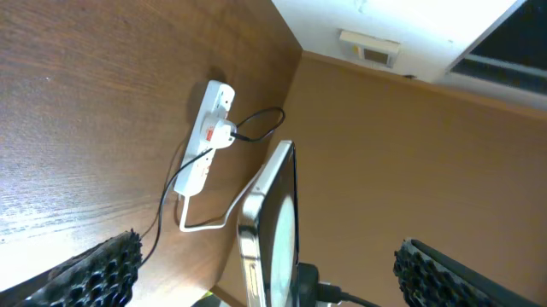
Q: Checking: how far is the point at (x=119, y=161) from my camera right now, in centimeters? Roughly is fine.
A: It's roughly 35 cm from the lens.
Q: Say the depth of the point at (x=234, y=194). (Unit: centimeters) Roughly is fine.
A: It's 76 cm away.
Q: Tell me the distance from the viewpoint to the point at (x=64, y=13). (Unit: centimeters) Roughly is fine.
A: Estimated at 24 cm.
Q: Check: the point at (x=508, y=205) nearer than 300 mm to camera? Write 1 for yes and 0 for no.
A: 0
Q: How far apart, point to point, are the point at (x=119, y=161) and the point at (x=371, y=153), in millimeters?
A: About 624 mm apart.
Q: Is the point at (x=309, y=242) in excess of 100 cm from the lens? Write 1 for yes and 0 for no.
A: 0
